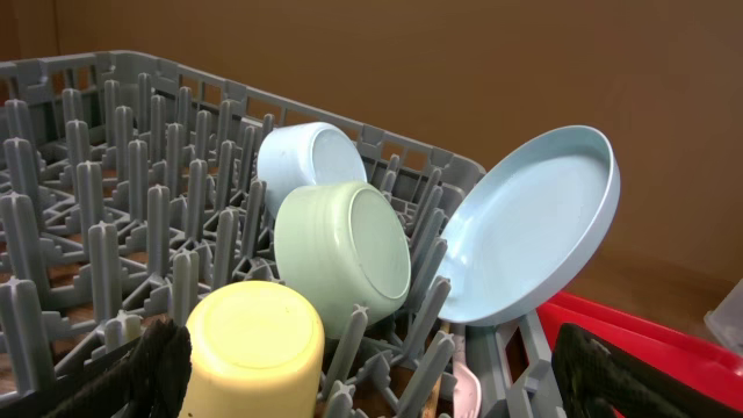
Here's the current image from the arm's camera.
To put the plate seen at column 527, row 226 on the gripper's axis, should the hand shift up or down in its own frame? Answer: down
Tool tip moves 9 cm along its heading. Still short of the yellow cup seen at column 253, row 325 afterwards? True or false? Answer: false
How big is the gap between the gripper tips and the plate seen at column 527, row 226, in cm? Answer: roughly 25.0 cm
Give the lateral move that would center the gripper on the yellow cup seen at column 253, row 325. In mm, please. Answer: 48 mm to the left
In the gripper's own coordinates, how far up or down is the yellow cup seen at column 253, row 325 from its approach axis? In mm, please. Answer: 37 mm down
